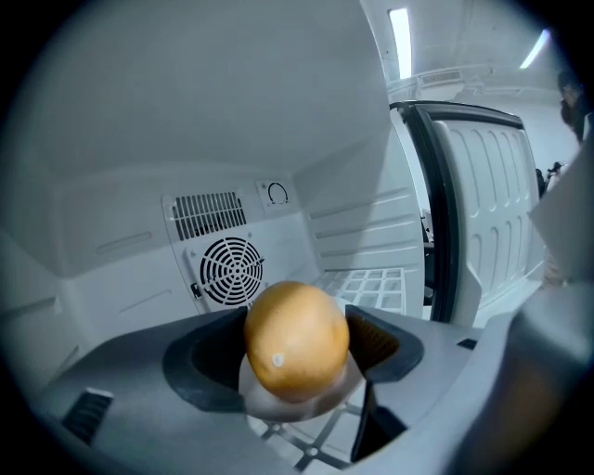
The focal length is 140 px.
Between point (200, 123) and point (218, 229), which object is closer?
point (200, 123)

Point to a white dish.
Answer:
(347, 386)

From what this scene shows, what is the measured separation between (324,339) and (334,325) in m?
0.01

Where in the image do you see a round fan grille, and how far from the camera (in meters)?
[229,270], 0.144 meters

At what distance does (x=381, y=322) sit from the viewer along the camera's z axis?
2.66 inches

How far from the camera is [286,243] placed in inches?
9.14

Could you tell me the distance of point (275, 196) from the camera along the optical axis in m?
0.23

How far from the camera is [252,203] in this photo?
19.3 cm

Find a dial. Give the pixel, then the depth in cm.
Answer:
(277, 192), 23.5 cm

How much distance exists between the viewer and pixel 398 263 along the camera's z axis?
0.20 metres

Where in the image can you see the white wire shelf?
(372, 284)

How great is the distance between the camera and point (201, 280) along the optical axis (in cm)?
12.0

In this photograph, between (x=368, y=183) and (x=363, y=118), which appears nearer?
(x=363, y=118)

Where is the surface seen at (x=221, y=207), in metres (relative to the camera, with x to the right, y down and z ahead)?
(-0.092, -0.036, 0.155)

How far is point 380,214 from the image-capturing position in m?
0.20

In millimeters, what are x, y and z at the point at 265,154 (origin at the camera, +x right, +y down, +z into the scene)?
(-42, -109, 166)

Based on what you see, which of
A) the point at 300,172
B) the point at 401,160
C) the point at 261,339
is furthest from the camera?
the point at 300,172

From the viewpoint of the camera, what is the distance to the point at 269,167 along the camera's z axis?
205 mm

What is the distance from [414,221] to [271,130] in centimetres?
22.9

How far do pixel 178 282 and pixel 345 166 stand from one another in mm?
266

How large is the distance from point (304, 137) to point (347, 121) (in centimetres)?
5.7
